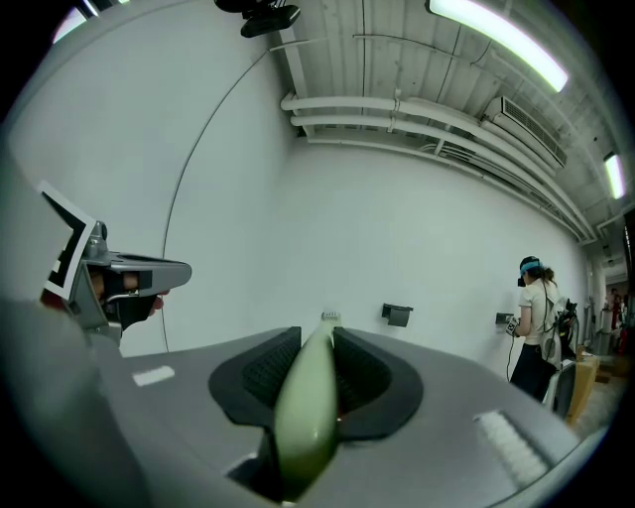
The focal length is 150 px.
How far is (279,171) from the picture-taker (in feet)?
4.26

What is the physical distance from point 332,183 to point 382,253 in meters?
0.73

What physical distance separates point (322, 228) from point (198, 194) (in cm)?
83.2

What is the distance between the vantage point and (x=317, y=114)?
3.467ft

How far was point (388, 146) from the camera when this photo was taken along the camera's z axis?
1161 millimetres

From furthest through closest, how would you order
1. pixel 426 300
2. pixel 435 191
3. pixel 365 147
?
pixel 365 147, pixel 435 191, pixel 426 300

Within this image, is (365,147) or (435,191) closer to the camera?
(435,191)

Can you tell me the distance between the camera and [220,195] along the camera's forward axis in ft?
2.40

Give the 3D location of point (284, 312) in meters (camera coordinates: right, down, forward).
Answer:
(-0.241, 0.417, 1.032)

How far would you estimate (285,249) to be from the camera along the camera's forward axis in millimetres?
1145

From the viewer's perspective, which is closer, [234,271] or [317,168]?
[234,271]

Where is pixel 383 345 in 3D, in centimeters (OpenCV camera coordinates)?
(3.7, 5.1, 7.3)

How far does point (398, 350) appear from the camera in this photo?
0.07 metres

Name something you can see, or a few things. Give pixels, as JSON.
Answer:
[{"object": "person", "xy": [535, 316]}, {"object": "bristles", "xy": [329, 317]}, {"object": "handle", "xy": [306, 407]}]

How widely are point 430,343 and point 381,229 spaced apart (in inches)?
35.84

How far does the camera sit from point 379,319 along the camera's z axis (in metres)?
0.92

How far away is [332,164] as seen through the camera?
1.28 meters

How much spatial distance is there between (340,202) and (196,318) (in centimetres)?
126.6
